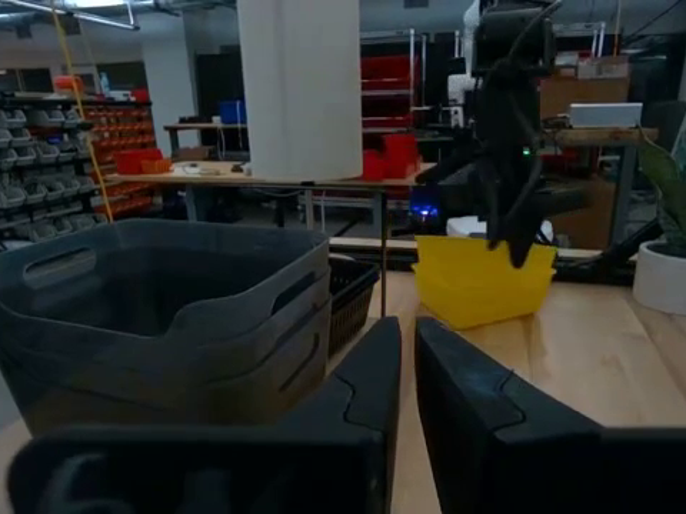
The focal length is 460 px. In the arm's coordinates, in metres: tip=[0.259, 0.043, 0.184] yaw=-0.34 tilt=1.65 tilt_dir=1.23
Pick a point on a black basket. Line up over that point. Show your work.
Black basket: at (352, 293)
Spot straight below the gripper: below the image
Offset right in the image: about -0.030 m
Offset up in the image: about 0.316 m
Image right, in the arm's axes = (cos(yaw), sin(yaw)) = (cos(-0.34), sin(-0.34)) = (0.943, -0.333)
Image up, in the arm's axes = (-sin(yaw), cos(yaw)) = (0.333, 0.943)
Move = offset right * image right + offset up * image up = -0.030 * (0.943, -0.333) + 0.316 * (0.333, 0.943) = (0.077, 0.308) m
Target = tip + move = (0.259, 0.043) + (0.077, 0.308) = (0.336, 0.351) m
Length of the move = sqrt(0.077^2 + 0.308^2) = 0.317 m
Lined up before the move (within 0.02 m)? 0.317 >= 0.02, so no
